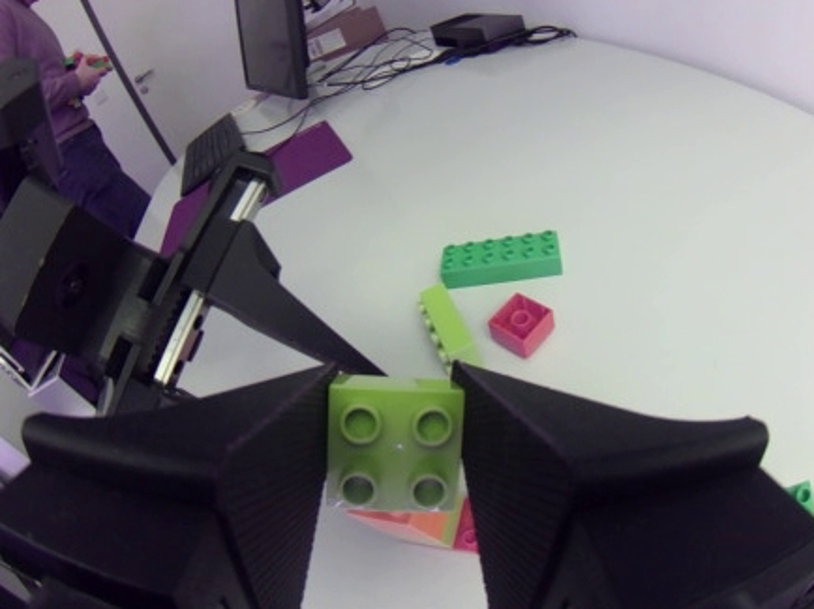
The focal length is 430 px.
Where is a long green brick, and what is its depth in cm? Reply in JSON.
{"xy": [503, 257], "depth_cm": 31.9}
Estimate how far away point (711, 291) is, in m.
0.24
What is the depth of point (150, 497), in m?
0.04
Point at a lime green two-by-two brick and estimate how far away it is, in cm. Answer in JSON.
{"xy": [396, 422], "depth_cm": 9.6}
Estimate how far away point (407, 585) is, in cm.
18.2
